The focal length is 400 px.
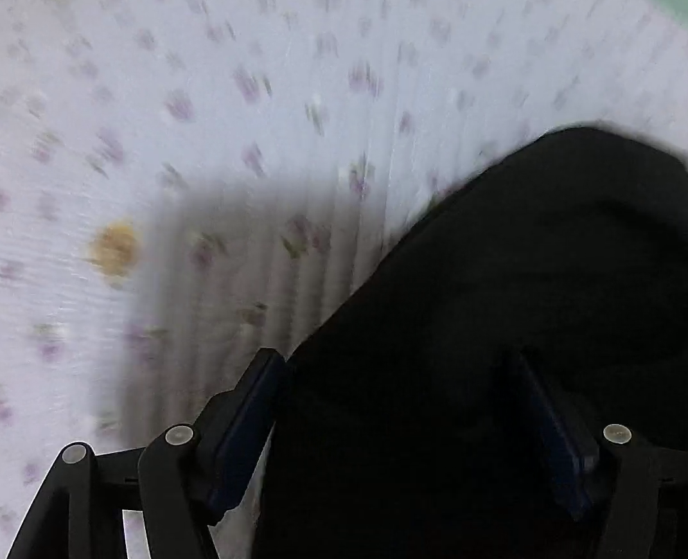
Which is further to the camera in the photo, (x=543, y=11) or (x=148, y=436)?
(x=543, y=11)

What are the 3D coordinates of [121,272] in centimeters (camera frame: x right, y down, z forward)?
(-8.0, -0.1, 12.5)

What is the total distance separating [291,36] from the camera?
163 mm

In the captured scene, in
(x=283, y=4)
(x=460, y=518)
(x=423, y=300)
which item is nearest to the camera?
(x=460, y=518)

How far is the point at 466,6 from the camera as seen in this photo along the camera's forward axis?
0.617ft

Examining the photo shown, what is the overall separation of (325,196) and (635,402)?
0.148m

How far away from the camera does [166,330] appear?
0.402ft

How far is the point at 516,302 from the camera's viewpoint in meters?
0.130

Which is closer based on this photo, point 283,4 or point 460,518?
point 460,518

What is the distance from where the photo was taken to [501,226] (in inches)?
5.49

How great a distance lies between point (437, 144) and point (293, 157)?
6.1 cm

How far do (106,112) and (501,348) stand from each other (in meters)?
0.185

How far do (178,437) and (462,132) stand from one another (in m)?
0.159

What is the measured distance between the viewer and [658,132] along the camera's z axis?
0.193 m

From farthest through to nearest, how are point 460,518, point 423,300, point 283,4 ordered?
1. point 283,4
2. point 423,300
3. point 460,518

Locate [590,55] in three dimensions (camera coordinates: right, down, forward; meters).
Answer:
(0.164, -0.152, 0.199)

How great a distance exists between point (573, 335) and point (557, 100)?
0.446 ft

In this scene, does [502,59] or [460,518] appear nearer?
[460,518]

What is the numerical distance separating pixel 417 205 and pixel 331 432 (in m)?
0.088

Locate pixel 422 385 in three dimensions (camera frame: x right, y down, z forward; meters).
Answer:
(0.024, 0.034, 0.121)

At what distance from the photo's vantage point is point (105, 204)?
0.130 meters

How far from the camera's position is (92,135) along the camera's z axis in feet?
0.447

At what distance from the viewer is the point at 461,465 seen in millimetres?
110
